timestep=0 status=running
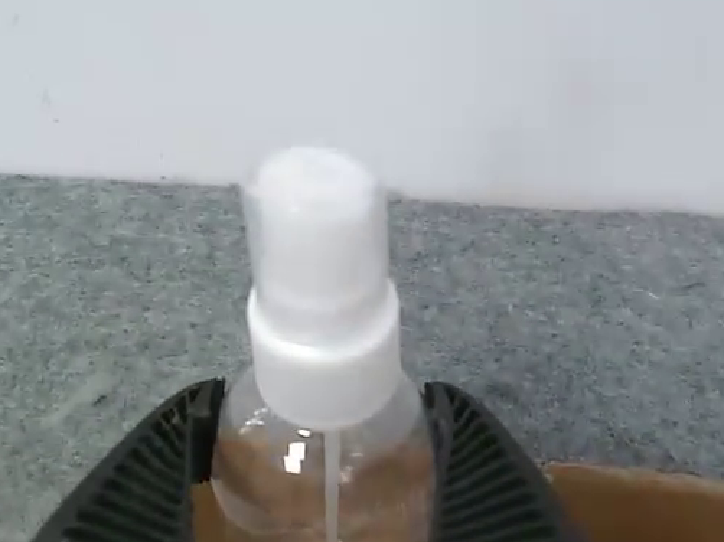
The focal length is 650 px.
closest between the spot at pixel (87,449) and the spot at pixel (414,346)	The spot at pixel (87,449).
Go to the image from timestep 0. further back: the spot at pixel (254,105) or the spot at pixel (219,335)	The spot at pixel (254,105).
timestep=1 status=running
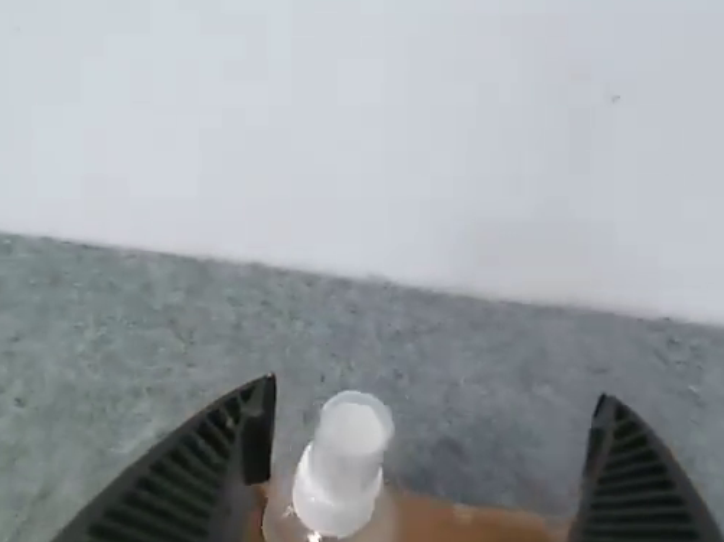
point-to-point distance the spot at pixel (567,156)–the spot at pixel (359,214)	13.8 cm.
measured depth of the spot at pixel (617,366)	42.2 cm.
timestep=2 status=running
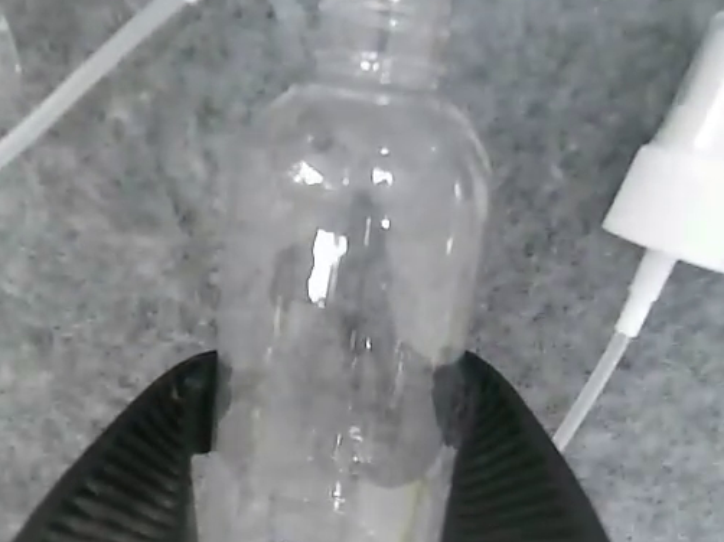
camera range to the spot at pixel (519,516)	9.2 cm.
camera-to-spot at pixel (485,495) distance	9.7 cm.
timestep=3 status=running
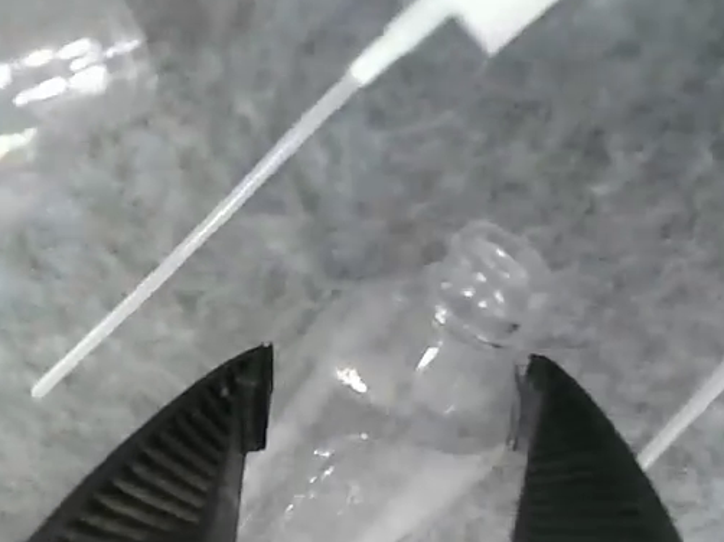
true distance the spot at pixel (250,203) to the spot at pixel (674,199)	8.1 cm.
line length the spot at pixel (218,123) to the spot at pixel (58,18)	3.3 cm.
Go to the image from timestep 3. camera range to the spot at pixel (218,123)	12.3 cm.
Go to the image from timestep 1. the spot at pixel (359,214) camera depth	44.3 cm.
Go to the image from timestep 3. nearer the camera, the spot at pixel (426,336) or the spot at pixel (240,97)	The spot at pixel (240,97).
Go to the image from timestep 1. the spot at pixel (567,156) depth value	39.1 cm.
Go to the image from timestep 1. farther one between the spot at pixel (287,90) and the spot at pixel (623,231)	The spot at pixel (623,231).
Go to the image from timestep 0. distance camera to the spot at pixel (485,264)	34.3 cm.
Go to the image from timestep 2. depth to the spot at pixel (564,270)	12.5 cm.
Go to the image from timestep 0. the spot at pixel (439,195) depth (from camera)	38.9 cm.
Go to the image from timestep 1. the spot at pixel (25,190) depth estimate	43.5 cm.
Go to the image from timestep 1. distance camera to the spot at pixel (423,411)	39.0 cm.
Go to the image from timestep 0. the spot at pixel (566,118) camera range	34.7 cm.
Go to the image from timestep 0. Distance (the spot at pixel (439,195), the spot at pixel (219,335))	16.0 cm.
